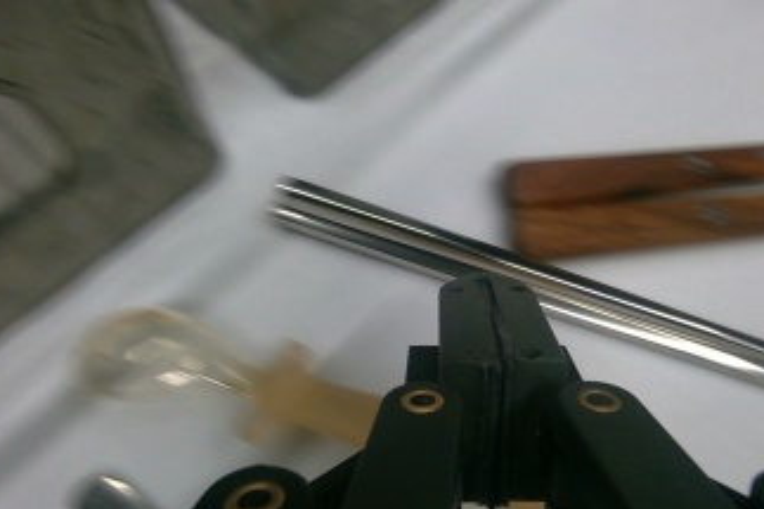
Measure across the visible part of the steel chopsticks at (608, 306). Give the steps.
Physical span ≈ 1.3 cm
Edge pixels: (600, 330), (614, 289)
Apparent span = sqrt((614 - 600)^2 + (330 - 289)^2) = 43 px
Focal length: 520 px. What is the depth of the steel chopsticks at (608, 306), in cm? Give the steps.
Distance from the camera = focal length * physical span / apparent span = 520 * 1.3 / 43 = 15.7 cm
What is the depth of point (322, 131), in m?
0.168
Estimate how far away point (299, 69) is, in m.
0.162
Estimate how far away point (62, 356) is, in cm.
13.4
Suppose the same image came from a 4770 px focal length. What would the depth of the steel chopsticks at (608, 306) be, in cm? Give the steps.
Distance from the camera = focal length * physical span / apparent span = 4770 * 1.3 / 43 = 144.2 cm
